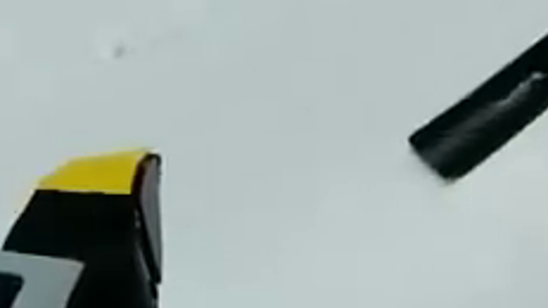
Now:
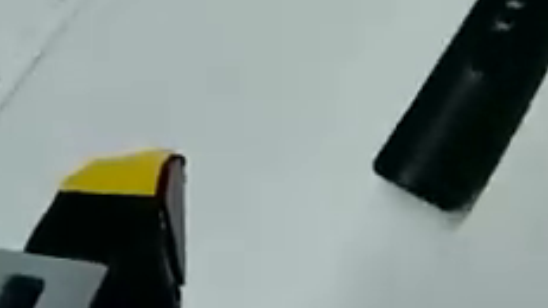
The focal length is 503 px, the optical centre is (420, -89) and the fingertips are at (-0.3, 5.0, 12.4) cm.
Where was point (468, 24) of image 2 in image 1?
[500, 76]
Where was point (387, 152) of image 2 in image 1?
[422, 132]
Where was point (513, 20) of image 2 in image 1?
[533, 83]
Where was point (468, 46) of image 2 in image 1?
[499, 87]
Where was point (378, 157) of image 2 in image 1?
[415, 134]
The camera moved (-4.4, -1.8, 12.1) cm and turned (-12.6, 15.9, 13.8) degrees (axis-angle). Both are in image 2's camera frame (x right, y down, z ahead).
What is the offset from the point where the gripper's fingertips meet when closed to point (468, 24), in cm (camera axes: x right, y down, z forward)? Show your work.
Match in image 1: (500, 76)
Lens distortion: too large to triangulate
Estimated depth ≈ 21.7 cm
Right of the camera = (x − centre x) × depth / focal length = (468 − 420) × 21.7 / 503 = 2.1 cm
Down from the camera = (y − centre y) × depth / focal length = (24 − (-89)) × 21.7 / 503 = 4.9 cm
From the fingertips = (right, down, depth) − fingertips = (2.1, 4.9, 21.7) − (-0.3, 5.0, 12.4) = (2.4, -0.1, 9.3) cm
Between the fingers? no
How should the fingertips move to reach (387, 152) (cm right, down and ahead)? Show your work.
Match in image 1: (422, 132)
Lens distortion: large, but it mostly cancels out here
Without the rotation = (422, 132) rotated by (12.6, -15.9, -13.8) degrees = (323, 24)
Disparity in y = 24 − 152 = -128 px
Pixels from centre = 24 − (-89) = 113 px
Depth = (focal length × move down − pixels from centre × move ahead) / disparity = (503 × (-1.8) − 113 × 12.1) / (-128) = (-905.4 − 1367.3) / (-128) = -2272.7 / (-128) = 17.8 cm
Right of the camera ≈ -1.2 cm
Down from the camera ≈ 9.3 cm
From the fingertips = (right, down, depth) − fingertips = (-1.2, 9.3, 17.8) − (-0.3, 5.0, 12.4) = (-0.9, 4.3, 5.4) cm
Between the fingers? no
